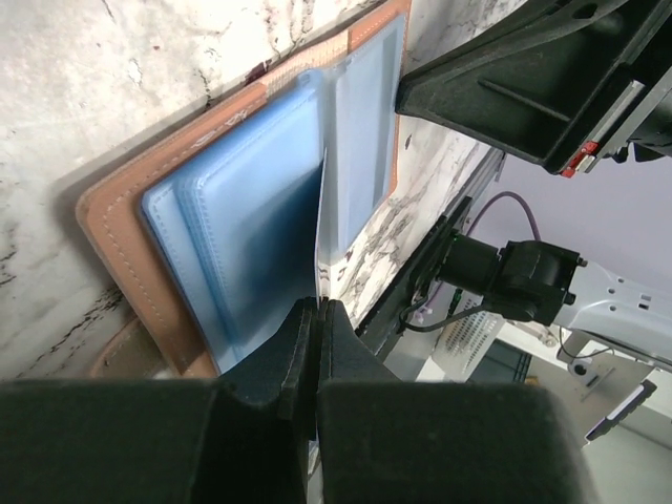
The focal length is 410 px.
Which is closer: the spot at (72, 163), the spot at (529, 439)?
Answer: the spot at (529, 439)
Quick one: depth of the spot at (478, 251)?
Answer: 18.8 inches
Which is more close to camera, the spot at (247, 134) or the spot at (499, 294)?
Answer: the spot at (247, 134)
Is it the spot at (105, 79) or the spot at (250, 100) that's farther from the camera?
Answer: the spot at (250, 100)
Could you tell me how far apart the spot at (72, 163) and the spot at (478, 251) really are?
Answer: 17.7 inches
